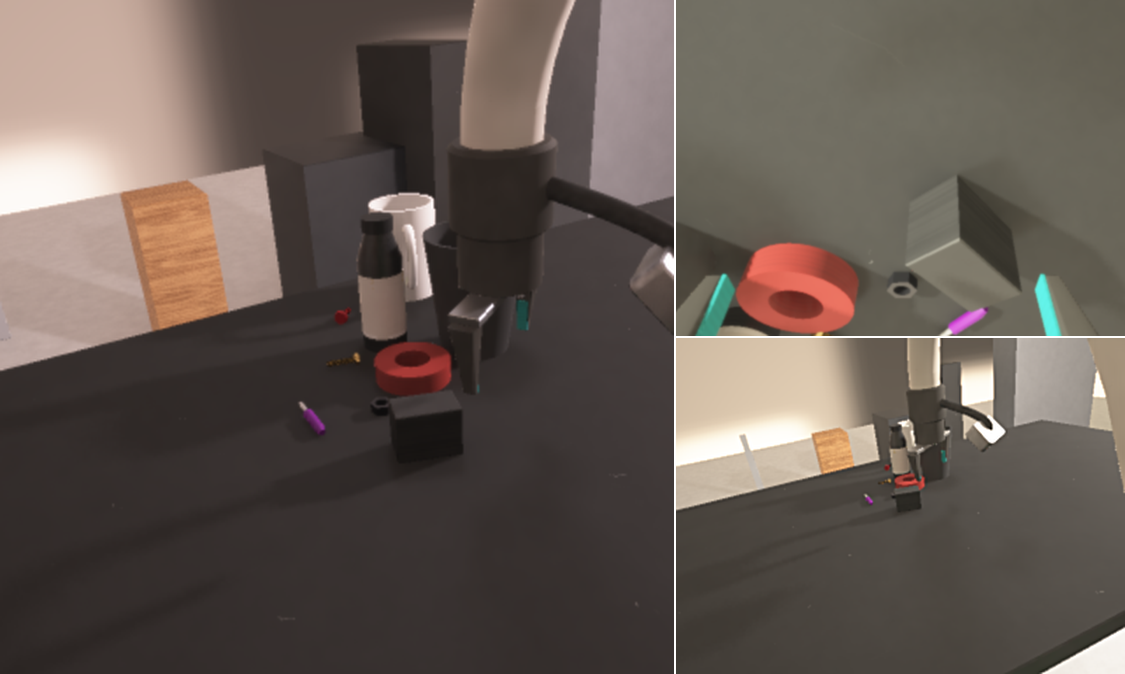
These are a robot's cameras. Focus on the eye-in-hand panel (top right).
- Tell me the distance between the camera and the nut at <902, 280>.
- 9.0 inches
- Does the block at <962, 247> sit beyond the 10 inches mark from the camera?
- no
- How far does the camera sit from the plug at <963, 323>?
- 10.0 inches
